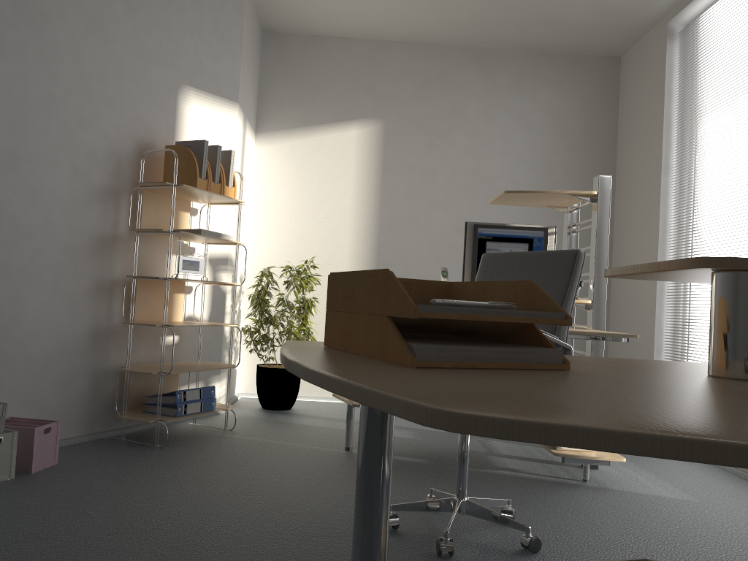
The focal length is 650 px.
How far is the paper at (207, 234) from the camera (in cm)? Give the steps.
Edges: (184, 229), (233, 240)
Physical span ≈ 29.9 cm
Span in the image = sqrt((233 - 184)^2 + (240 - 229)^2) = 50 px
Depth = focal length * physical span / span in the image = 650 * 29.9 / 50 = 388.7 cm
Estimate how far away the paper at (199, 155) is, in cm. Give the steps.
Edges: (202, 139), (202, 179)
Physical span ≈ 22.5 cm
Span in the image = 179 - 139 = 40 px
Depth = focal length * physical span / span in the image = 650 * 22.5 / 40 = 365.6 cm
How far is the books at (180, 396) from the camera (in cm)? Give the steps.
Edges: (146, 400), (215, 392)
Physical span ≈ 39.3 cm
Span in the image = sqrt((215 - 146)^2 + (400 - 392)^2) = 69 px
Depth = focal length * physical span / span in the image = 650 * 39.3 / 69 = 370.2 cm
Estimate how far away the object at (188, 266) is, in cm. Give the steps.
Edges: (175, 266), (206, 266)
Physical span ≈ 18.1 cm
Span in the image = 206 - 175 = 31 px
Depth = focal length * physical span / span in the image = 650 * 18.1 / 31 = 379.5 cm
